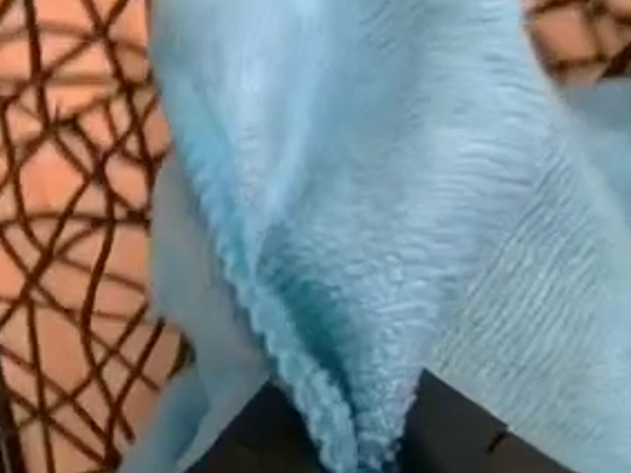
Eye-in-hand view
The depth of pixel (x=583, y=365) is 13.2cm.
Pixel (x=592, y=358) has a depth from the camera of 13.4cm.
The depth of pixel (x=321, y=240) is 9.8cm.
